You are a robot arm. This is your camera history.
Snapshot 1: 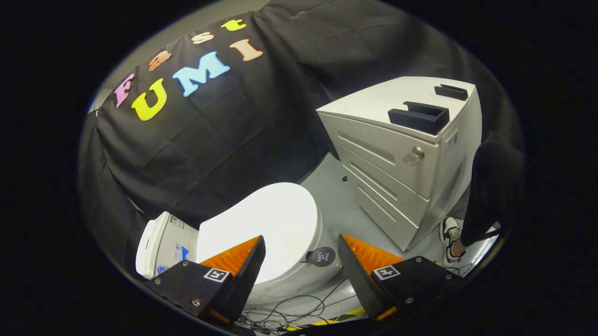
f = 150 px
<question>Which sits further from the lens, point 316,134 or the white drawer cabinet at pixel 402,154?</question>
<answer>point 316,134</answer>
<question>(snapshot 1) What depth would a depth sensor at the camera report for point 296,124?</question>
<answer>109.1 cm</answer>
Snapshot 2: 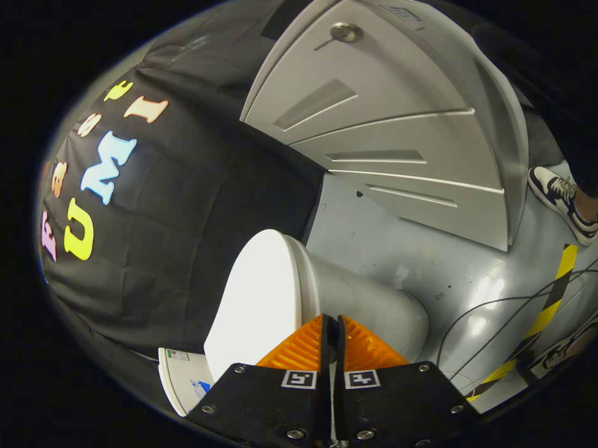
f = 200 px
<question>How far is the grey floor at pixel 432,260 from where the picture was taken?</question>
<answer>43.1 cm</answer>
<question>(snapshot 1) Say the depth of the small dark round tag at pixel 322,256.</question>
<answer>19.5 cm</answer>
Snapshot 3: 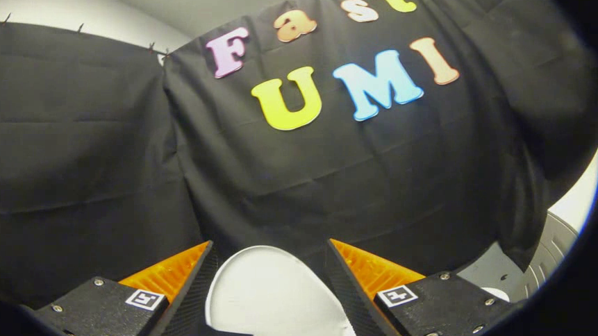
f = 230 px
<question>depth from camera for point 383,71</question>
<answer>97.9 cm</answer>
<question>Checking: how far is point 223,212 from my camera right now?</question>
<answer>105.0 cm</answer>
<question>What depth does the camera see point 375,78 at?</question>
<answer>98.6 cm</answer>
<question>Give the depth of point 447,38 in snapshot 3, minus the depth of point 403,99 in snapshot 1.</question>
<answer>66.6 cm</answer>
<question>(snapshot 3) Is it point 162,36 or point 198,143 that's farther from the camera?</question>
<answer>point 162,36</answer>
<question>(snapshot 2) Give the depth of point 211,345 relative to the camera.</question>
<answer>36.6 cm</answer>
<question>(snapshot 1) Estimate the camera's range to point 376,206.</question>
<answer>44.2 cm</answer>
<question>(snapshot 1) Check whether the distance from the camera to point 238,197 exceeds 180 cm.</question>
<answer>no</answer>
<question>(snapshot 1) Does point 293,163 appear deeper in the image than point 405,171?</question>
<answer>yes</answer>
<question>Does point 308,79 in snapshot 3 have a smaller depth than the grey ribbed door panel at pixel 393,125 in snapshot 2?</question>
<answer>no</answer>
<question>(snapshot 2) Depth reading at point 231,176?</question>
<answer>97.0 cm</answer>
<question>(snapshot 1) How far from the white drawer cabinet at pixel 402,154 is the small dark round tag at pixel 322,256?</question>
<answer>20.9 cm</answer>
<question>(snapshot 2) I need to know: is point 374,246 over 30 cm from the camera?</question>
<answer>yes</answer>
